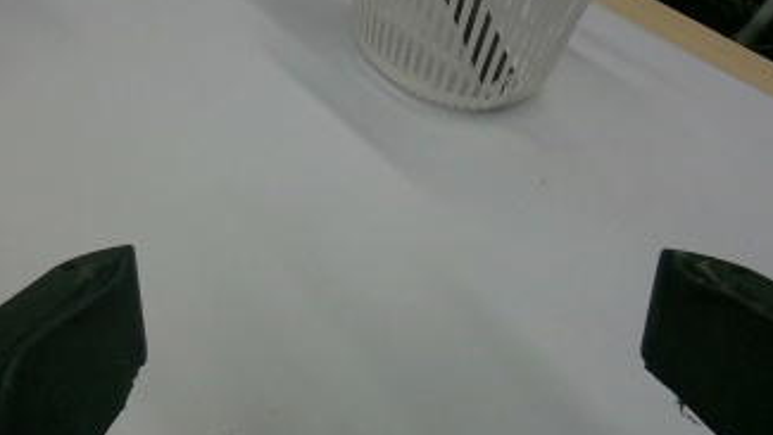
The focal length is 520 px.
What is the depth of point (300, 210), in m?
0.24
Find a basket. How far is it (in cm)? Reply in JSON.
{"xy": [467, 13], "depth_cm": 24.3}
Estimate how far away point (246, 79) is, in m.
0.30
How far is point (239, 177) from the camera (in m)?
0.25
